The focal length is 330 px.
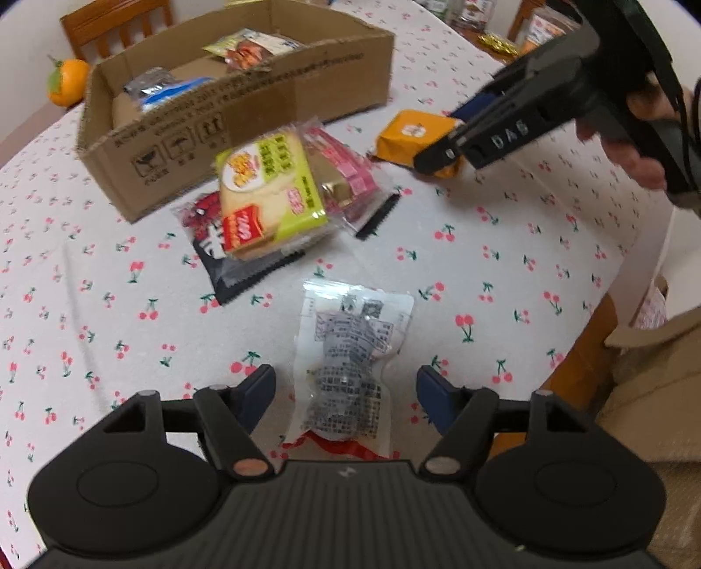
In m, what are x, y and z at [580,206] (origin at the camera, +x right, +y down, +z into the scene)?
(0.212, -0.079, 0.233)

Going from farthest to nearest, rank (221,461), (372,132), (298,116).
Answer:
(372,132), (298,116), (221,461)

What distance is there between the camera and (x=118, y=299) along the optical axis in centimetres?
17.8

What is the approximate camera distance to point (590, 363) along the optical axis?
0.575 ft

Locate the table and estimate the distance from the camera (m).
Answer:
(503, 272), 0.199 m

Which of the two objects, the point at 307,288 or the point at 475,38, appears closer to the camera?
the point at 307,288

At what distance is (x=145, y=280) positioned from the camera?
185mm

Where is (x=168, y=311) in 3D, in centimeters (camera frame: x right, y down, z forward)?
(-10.8, 1.1, 17.7)

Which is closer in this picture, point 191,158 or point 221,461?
point 221,461

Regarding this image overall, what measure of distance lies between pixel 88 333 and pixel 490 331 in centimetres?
25.9

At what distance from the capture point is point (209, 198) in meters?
0.193

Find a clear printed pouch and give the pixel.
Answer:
(350, 350)

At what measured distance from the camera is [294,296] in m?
0.184

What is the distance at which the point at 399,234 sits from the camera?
0.676ft

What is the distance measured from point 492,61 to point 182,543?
54.9 cm

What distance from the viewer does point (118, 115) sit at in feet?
0.813

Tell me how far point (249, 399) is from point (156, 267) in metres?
0.130

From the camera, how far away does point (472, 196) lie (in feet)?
0.739

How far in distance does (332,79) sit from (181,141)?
4.76 inches
